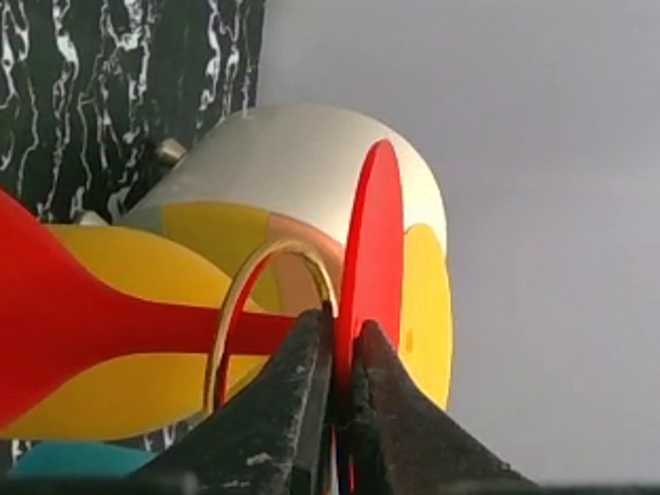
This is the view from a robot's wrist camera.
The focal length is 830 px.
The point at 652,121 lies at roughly 0.797 meters from the camera.
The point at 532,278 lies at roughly 0.835 meters from the camera.
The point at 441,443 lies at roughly 0.085 meters from the camera.
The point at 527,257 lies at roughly 0.838 meters from the camera.
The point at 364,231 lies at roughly 0.146 meters from the camera.
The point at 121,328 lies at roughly 0.160 meters from the camera.
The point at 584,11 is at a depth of 0.829 meters.
